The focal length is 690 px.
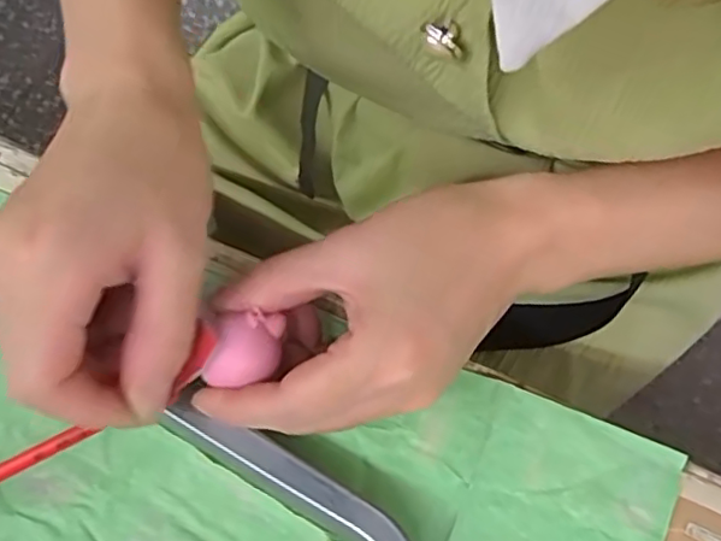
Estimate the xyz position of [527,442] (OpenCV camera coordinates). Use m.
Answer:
(0.063, 0.065, 0.257)

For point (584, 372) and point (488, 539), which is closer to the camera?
point (488, 539)

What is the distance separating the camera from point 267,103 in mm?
406

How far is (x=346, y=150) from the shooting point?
0.387m

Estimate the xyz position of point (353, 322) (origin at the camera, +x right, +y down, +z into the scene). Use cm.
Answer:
(-0.2, 1.7, 21.9)

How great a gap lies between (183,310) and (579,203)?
13.8 centimetres

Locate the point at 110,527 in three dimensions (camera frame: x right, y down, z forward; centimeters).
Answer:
(-9.2, 9.4, 24.6)

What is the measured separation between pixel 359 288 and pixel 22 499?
15.2cm

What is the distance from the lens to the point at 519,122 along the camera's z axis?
248 mm

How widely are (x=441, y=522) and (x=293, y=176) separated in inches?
9.38

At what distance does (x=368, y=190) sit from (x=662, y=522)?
0.704 feet

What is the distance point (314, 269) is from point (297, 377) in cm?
3.8

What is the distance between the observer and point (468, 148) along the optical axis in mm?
327

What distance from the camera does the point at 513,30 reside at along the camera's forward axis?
0.177 m

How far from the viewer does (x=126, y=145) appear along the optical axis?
0.209 meters

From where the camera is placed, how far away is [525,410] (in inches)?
10.27

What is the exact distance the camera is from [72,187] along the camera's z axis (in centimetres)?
19.9

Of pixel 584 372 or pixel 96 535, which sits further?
pixel 584 372

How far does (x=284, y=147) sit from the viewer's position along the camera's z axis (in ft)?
1.356

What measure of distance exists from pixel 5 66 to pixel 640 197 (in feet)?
4.085

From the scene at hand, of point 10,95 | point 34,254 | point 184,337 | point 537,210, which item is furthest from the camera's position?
point 10,95

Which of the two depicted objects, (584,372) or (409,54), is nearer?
(409,54)

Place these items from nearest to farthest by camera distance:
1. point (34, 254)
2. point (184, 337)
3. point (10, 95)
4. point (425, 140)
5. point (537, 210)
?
point (34, 254)
point (184, 337)
point (537, 210)
point (425, 140)
point (10, 95)
